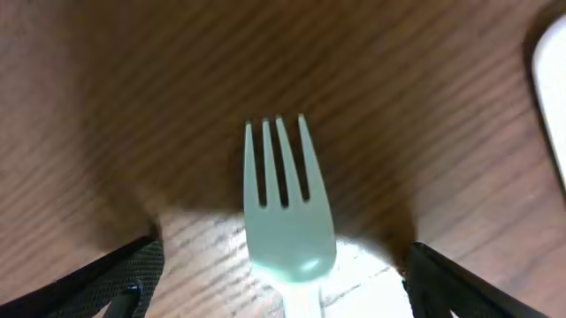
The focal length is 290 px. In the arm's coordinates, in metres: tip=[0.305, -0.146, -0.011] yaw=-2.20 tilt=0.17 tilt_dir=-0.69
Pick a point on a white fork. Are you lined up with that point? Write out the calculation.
White fork: pixel (289, 232)
Going straight down, the gripper lands at: (279, 262)
Offset right in the picture ≈ 0.002 m
Offset up in the picture ≈ 0.015 m
Picture right, in the arm's axes = (cos(yaw), sin(yaw)) = (cos(-2.20), sin(-2.20)) = (-0.589, -0.808)
Picture up, in the arm's axes = (-sin(yaw), cos(yaw)) = (0.808, -0.589)
Move = offset right × picture right + offset up × picture up = 0.002 × (-0.589, -0.808) + 0.015 × (0.808, -0.589) = (0.011, -0.010) m
Target = tip + move = (0.305, -0.146) + (0.011, -0.010) = (0.316, -0.156) m
Distance to move = √(0.011² + (-0.010)²) = 0.015 m
Lined up (within 0.02 m)? 0.015 < 0.02, so yes
